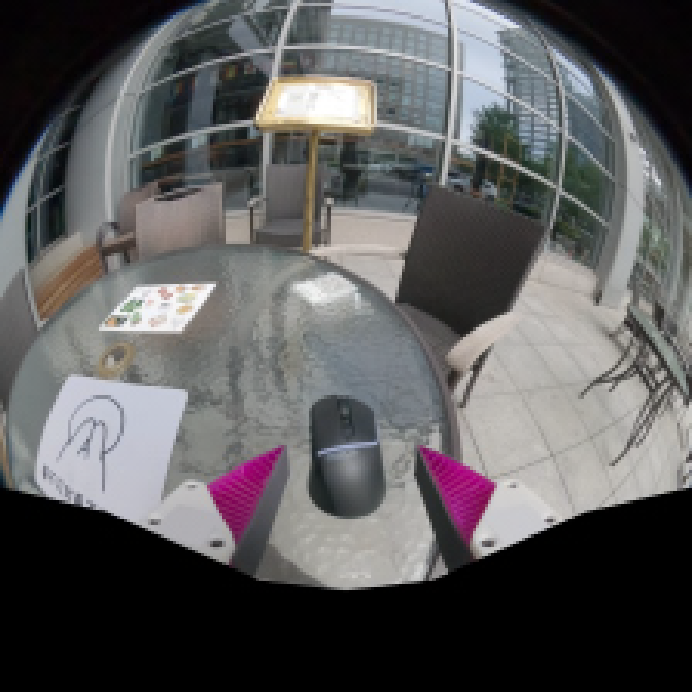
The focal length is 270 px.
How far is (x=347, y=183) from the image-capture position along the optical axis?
2.532 meters

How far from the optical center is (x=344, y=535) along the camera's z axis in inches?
6.85

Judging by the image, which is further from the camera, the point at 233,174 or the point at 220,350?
the point at 233,174

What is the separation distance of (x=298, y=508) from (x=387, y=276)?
2383 millimetres

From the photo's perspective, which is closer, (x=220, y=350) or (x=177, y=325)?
(x=220, y=350)

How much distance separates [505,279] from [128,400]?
101.3cm

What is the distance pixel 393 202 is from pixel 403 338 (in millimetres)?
2817

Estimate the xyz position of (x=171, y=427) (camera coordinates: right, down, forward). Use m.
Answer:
(-0.180, 0.085, 0.225)

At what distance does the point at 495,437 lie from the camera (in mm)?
1136

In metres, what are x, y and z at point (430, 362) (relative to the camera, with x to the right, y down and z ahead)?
(0.109, 0.023, 0.336)

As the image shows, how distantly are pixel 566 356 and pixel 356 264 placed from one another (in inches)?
84.90

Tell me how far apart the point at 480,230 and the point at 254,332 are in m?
0.858

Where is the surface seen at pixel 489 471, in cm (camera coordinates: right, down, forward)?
(64.3, 56.6, 99.2)

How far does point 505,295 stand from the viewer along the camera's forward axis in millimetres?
799

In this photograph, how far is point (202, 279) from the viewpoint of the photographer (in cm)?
47.1

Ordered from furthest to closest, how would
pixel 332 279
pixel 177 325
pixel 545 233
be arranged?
pixel 545 233 → pixel 332 279 → pixel 177 325

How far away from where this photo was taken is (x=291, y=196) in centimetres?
210.8

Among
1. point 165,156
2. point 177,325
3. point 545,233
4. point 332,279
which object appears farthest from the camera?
point 165,156

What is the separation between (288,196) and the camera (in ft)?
6.901

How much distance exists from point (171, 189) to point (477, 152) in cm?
351.4

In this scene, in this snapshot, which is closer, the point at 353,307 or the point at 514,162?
the point at 353,307

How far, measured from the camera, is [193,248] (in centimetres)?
61.4

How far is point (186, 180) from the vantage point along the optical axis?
2221 mm
